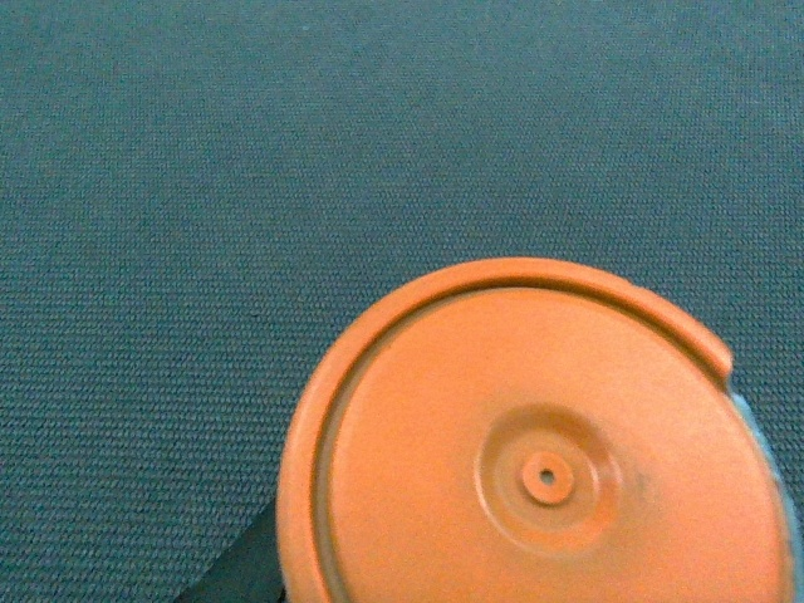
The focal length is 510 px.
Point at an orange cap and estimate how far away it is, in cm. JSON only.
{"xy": [539, 454], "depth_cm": 6.2}
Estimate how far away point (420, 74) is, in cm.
20.2
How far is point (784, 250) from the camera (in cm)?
15.5
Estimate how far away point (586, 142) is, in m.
0.180
